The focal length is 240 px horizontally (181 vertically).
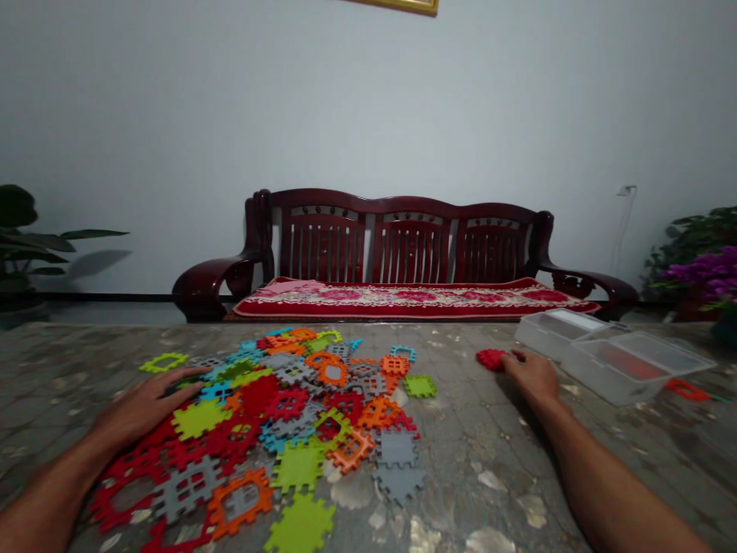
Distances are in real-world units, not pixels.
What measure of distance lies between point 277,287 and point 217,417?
3.029ft

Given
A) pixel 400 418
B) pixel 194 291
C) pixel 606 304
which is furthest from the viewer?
pixel 606 304

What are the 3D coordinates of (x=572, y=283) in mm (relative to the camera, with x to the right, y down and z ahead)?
(1126, 52, 1235)

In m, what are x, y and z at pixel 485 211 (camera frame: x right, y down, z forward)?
(0.697, -0.514, 1.363)

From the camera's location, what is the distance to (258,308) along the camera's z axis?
959mm

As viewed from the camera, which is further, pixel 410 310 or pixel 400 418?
pixel 410 310

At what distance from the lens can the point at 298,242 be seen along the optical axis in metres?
1.365

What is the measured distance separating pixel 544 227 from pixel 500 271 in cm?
44.2

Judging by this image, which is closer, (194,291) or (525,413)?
(525,413)

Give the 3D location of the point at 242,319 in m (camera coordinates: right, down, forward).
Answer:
(-0.449, 0.204, 0.923)

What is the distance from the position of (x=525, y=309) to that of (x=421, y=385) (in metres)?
0.847

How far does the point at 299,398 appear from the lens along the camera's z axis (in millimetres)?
363

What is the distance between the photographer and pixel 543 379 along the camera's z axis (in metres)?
0.370

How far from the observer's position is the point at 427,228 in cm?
138.0

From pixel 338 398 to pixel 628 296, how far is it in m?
1.369

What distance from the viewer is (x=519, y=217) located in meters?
1.412

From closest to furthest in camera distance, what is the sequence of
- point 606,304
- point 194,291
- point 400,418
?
point 400,418 < point 194,291 < point 606,304

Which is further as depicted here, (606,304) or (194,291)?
(606,304)

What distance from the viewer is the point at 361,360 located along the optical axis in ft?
1.585

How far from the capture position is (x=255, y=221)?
4.156 feet

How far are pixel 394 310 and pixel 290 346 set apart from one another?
52.4cm

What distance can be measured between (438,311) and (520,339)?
0.418 m

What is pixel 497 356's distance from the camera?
48.1 cm
